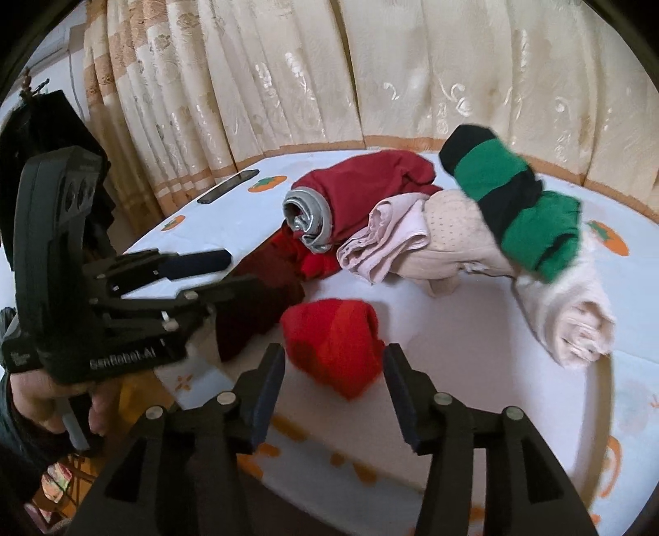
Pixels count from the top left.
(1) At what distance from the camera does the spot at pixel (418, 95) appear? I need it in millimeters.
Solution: 381 millimeters
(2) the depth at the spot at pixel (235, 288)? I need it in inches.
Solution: 5.7 inches
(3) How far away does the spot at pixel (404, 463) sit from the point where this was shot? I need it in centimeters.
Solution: 11.0 centimeters
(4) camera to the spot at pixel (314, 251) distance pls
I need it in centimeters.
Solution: 19.1 centimeters
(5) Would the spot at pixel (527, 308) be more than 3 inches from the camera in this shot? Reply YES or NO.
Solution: YES
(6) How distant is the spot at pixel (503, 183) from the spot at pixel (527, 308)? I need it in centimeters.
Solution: 9.1 centimeters
